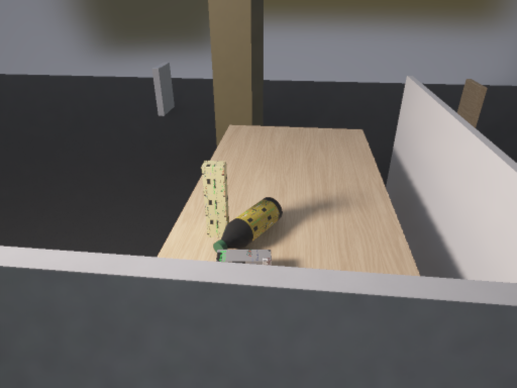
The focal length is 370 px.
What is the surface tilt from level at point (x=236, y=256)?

2 deg

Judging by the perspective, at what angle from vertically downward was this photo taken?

61 deg

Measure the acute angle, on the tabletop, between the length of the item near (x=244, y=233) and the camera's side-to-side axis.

54 deg

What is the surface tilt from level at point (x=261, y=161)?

0 deg

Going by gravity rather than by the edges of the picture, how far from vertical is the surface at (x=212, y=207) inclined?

0 deg

